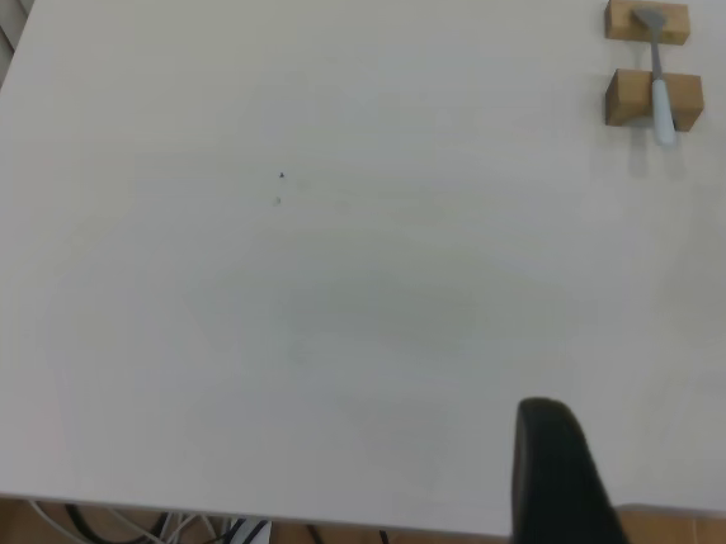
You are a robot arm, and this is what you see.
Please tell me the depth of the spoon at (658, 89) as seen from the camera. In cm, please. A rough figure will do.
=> 56 cm
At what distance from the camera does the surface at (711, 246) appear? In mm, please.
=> 540 mm
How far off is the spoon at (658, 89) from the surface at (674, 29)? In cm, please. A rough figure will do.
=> 10 cm
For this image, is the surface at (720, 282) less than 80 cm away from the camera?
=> yes
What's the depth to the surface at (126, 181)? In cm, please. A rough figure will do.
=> 57 cm
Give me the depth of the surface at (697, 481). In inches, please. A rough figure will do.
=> 18 in
